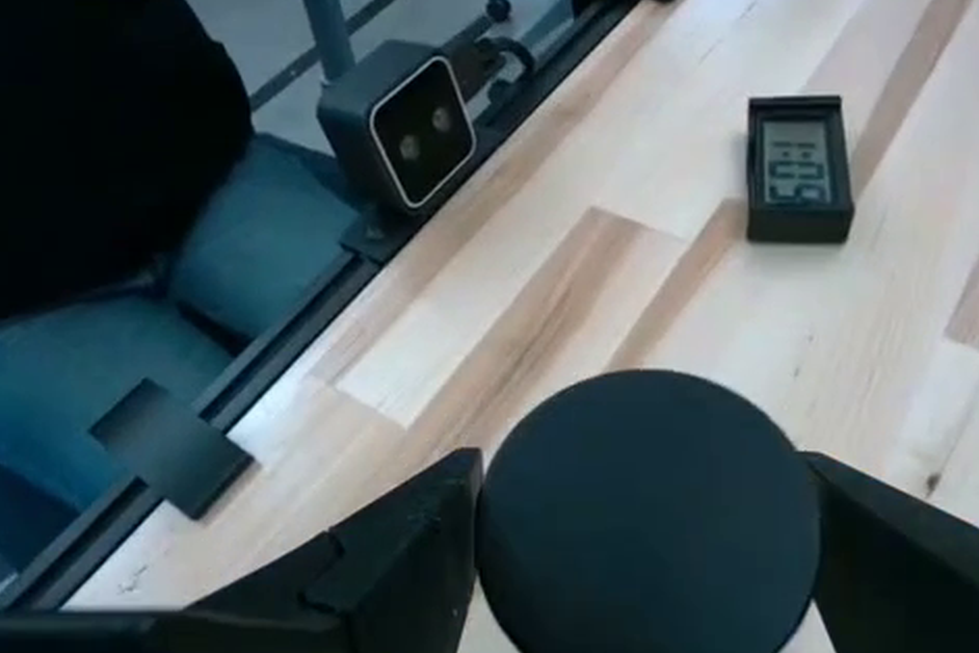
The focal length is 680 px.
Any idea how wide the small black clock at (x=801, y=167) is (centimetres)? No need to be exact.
3
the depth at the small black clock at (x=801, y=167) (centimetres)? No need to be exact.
24
